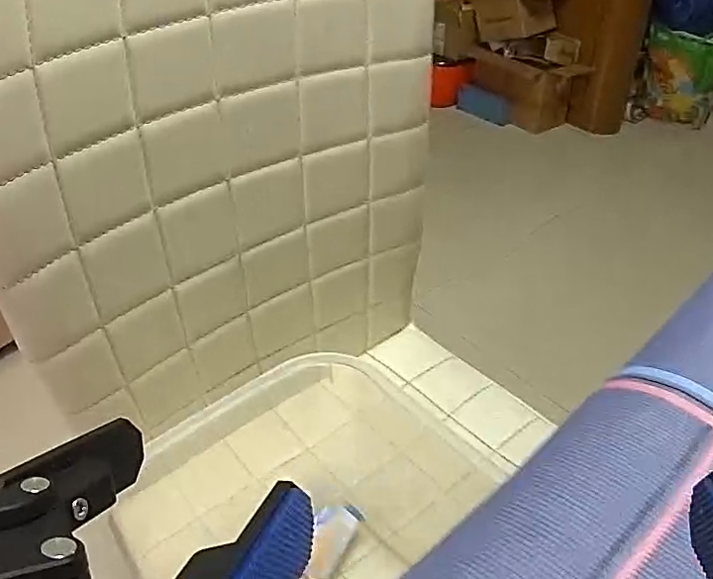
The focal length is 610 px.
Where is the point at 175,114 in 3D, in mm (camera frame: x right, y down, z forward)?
(-129, -119, 398)

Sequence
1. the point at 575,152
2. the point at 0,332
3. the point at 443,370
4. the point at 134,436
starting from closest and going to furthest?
the point at 134,436 < the point at 443,370 < the point at 0,332 < the point at 575,152

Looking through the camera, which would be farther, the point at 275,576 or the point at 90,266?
the point at 90,266

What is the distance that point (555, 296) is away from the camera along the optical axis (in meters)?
1.449

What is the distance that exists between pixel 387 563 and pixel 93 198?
35.6 cm

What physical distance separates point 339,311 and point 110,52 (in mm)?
339

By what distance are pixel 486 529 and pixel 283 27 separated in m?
0.367

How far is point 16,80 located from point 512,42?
2084 mm

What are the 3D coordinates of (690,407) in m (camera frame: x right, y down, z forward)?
(0.128, 0.046, 0.206)

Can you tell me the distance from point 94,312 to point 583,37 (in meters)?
2.118

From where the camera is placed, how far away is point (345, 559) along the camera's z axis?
46.1 centimetres

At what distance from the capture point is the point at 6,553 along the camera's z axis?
9.0 cm

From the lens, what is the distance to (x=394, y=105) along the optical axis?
0.497m

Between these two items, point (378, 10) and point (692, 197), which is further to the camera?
point (692, 197)

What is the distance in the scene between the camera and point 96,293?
16.22 inches

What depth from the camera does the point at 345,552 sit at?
0.466 m

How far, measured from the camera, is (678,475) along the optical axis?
183 mm

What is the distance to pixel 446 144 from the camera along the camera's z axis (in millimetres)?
2064

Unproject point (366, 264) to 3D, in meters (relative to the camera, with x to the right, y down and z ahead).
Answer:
(0.010, -0.024, 0.587)

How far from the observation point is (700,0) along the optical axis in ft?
6.895

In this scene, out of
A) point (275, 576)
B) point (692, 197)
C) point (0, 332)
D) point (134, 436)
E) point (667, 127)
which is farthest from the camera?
point (667, 127)

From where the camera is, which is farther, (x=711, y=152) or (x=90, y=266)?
(x=711, y=152)

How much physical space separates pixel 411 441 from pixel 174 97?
37.3cm
